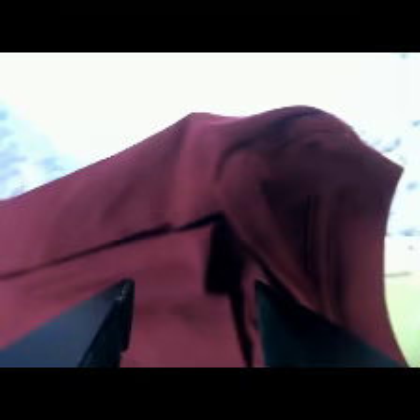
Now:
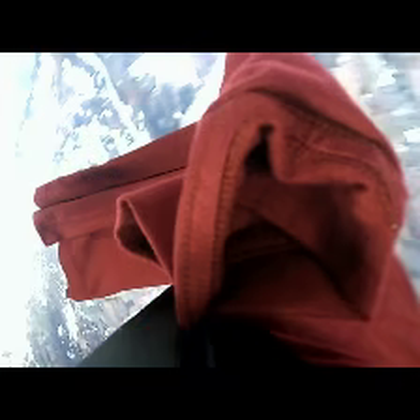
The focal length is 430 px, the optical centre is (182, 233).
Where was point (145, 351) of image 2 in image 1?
on the gripper
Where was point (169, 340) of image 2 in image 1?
on the gripper
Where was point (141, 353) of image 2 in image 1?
on the gripper
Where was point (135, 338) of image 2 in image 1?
on the gripper
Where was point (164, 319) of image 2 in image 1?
on the gripper
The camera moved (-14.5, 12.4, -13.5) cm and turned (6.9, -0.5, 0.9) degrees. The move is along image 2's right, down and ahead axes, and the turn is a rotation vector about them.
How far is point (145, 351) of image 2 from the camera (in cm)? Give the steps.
Same point in image 1: it moves with the camera, so can't triangulate
Depth by eye ~ 10.7 cm
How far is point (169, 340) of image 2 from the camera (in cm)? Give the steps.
Same point in image 1: it moves with the camera, so can't triangulate
Depth by eye ~ 11.7 cm
